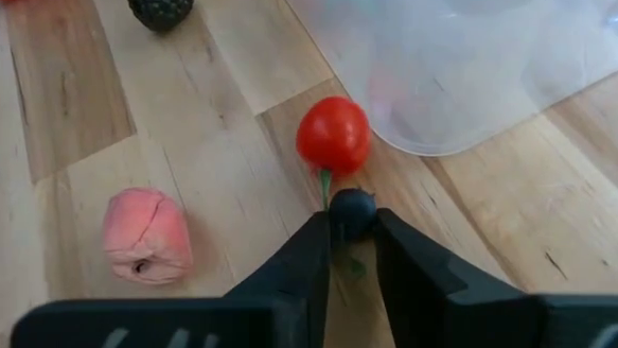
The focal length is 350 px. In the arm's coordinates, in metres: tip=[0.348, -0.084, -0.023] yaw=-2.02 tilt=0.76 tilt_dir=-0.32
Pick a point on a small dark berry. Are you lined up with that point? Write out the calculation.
Small dark berry: at (351, 209)
Spot straight below the gripper: (355, 227)
Offset right in the image ≈ -0.002 m
Offset up in the image ≈ 0.004 m
Image right, in the arm's axes = (cos(yaw), sin(yaw)) = (cos(-2.02), sin(-2.02)) = (-0.434, -0.901)
Image up, in the arm's axes = (-sin(yaw), cos(yaw)) = (0.901, -0.434)
Move = offset right · image right + offset up · image up = -0.002 · (-0.434, -0.901) + 0.004 · (0.901, -0.434) = (0.004, 0.000) m
Target = tip + move = (0.348, -0.084) + (0.004, 0.000) = (0.352, -0.084) m
Length of the move = √(0.004² + 0.000²) = 0.004 m
Lined up (within 0.02 m)? 0.004 < 0.02, so yes
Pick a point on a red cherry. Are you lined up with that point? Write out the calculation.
Red cherry: at (334, 135)
Spot straight below the gripper: (355, 227)
Offset right in the image ≈ -0.006 m
Offset up in the image ≈ 0.026 m
Image right, in the arm's axes = (cos(yaw), sin(yaw)) = (cos(-2.02), sin(-2.02)) = (-0.434, -0.901)
Image up, in the arm's axes = (-sin(yaw), cos(yaw)) = (0.901, -0.434)
Move = offset right · image right + offset up · image up = -0.006 · (-0.434, -0.901) + 0.026 · (0.901, -0.434) = (0.026, -0.006) m
Target = tip + move = (0.348, -0.084) + (0.026, -0.006) = (0.374, -0.090) m
Length of the move = √(0.026² + (-0.006)²) = 0.027 m
Lined up (within 0.02 m)? 0.027 ≥ 0.02, so no
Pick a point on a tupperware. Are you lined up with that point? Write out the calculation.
Tupperware: at (476, 71)
Spot straight below the gripper: (355, 227)
Offset right in the image ≈ 0.047 m
Offset up in the image ≈ 0.059 m
Image right, in the arm's axes = (cos(yaw), sin(yaw)) = (cos(-2.02), sin(-2.02)) = (-0.434, -0.901)
Image up, in the arm's axes = (-sin(yaw), cos(yaw)) = (0.901, -0.434)
Move = offset right · image right + offset up · image up = 0.047 · (-0.434, -0.901) + 0.059 · (0.901, -0.434) = (0.033, -0.068) m
Target = tip + move = (0.348, -0.084) + (0.033, -0.068) = (0.381, -0.152) m
Length of the move = √(0.033² + (-0.068)²) = 0.076 m
Lined up (within 0.02 m)? 0.076 ≥ 0.02, so no
